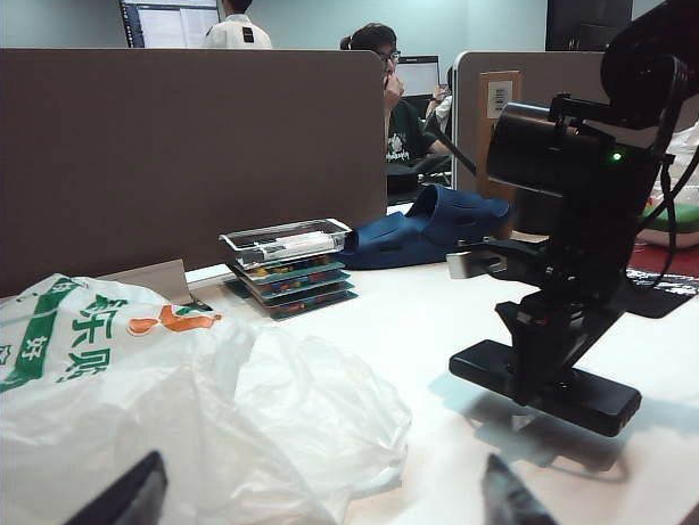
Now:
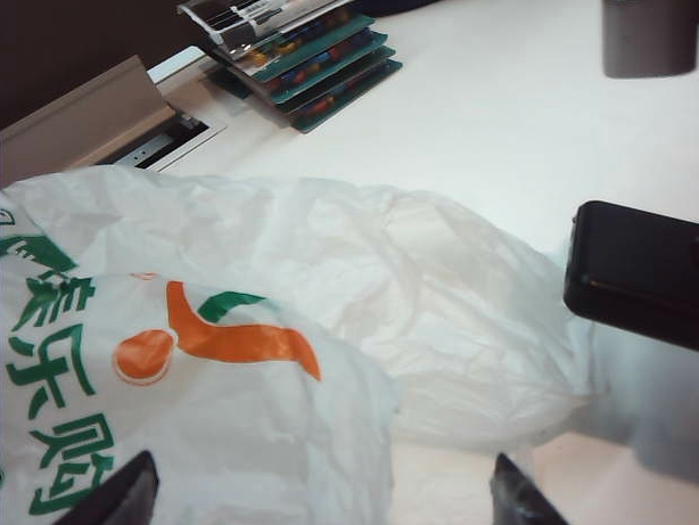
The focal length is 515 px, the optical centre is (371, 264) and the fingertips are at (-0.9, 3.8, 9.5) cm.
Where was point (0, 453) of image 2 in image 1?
[48, 362]
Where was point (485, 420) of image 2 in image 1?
[321, 457]
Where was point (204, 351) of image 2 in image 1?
[171, 326]
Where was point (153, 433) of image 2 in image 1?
[132, 361]
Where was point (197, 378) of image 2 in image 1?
[164, 336]
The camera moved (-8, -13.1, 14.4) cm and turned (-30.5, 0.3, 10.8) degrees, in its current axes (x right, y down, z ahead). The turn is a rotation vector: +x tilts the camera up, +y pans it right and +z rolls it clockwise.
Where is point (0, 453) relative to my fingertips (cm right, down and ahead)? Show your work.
Match in image 1: (48, 362)
Lens distortion: small
With the camera's turn undone = (48, 362) rotated by (30.5, -0.3, -10.8) degrees = (38, 144)
Parallax in y = 144 - 453 = -309 px
Pixels from centre = 144 - 264 = -120 px
Depth = (focal length × move down - pixels from centre × move ahead) / parallax = (515 × (-13.1) - (-120) × 14.4) / (-309) = (-6746.5 - (-1728)) / (-309) = -5018.5 / (-309) = 16.2 cm
Right of the camera = (x - centre x) × depth / focal length = (0 - 371) × 16.2 / 515 = -11.7 cm
Down from the camera = (y - centre y) × depth / focal length = (453 - 264) × 16.2 / 515 = 5.9 cm
Offset = (right, down, depth) - fingertips = (-11.7, 5.9, 16.2) - (-0.9, 3.8, 9.5) = (-10.8, 2.1, 6.7) cm
Would the fingertips close on that exact spot? no
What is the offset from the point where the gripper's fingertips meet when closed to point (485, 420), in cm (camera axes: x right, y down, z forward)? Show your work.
Match in image 1: (321, 457)
Lens distortion: small
With the camera's turn undone = (321, 457) rotated by (30.5, -0.3, -10.8) degrees = (331, 181)
Parallax in y = 181 - 420 = -239 px
Pixels from centre = 181 - 264 = -83 px
Depth = (focal length × move down - pixels from centre × move ahead) / parallax = (515 × (-13.1) - (-83) × 14.4) / (-239) = (-6746.5 - (-1195.2)) / (-239) = -5551.3 / (-239) = 23.2 cm
Right of the camera = (x - centre x) × depth / focal length = (485 - 371) × 23.2 / 515 = 5.1 cm
Down from the camera = (y - centre y) × depth / focal length = (420 - 264) × 23.2 / 515 = 7.0 cm
Offset = (right, down, depth) - fingertips = (5.1, 7.0, 23.2) - (-0.9, 3.8, 9.5) = (6.0, 3.2, 13.7) cm
Would the fingertips close on that exact spot? no
